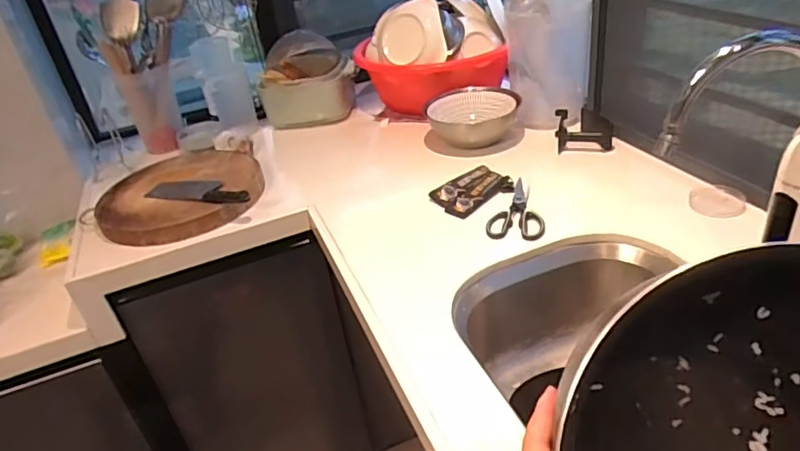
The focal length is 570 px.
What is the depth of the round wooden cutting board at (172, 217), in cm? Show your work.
Endpoints: (98, 227), (262, 170)
Real size: about 37.4 cm
Size in pixels = sqrt((262 - 98)^2 + (227 - 170)^2) = 174 px
Depth = focal length * real size / size in pixels = 570 * 37.4 / 174 = 122.5 cm
